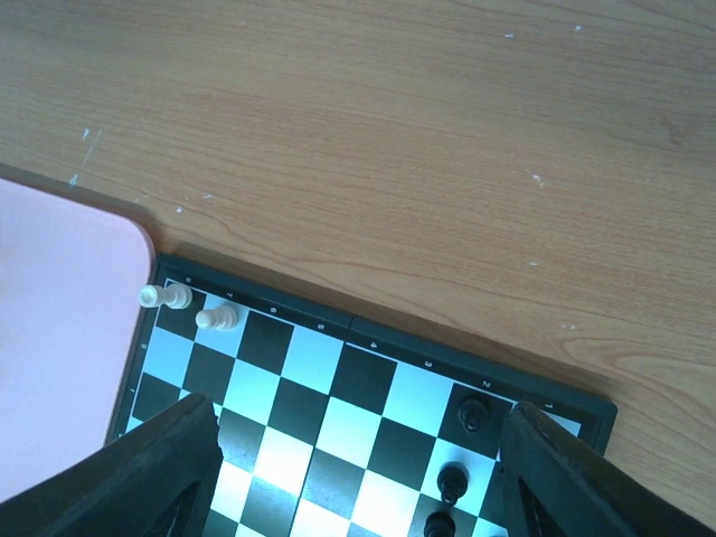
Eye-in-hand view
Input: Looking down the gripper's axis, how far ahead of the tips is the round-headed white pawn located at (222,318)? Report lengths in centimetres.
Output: Estimated 14.9 cm.
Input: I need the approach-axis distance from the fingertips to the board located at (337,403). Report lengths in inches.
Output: 4.8 in more.
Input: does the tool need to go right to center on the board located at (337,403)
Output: No
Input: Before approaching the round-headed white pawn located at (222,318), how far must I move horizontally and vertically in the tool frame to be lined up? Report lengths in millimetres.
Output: You'd move 85 mm left and 68 mm down.
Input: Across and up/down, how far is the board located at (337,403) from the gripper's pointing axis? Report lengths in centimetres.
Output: The gripper should go 1.6 cm left and 10.7 cm down.
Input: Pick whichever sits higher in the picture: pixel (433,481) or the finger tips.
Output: In the picture, the finger tips appear higher than pixel (433,481).
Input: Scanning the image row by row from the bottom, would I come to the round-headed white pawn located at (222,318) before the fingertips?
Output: No.
